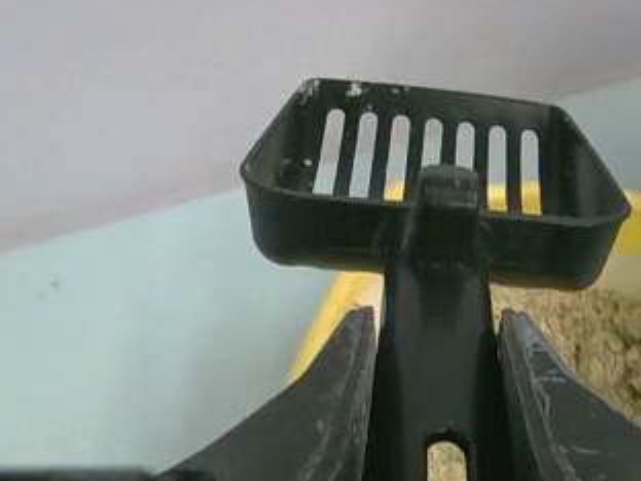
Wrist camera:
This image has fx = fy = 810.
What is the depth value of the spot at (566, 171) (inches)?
10.1
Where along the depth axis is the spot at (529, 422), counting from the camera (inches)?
3.8
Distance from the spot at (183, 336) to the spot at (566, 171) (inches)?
16.7
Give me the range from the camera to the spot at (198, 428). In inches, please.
22.1
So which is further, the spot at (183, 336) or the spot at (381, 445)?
spot at (183, 336)
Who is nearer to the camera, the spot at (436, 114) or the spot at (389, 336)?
spot at (389, 336)
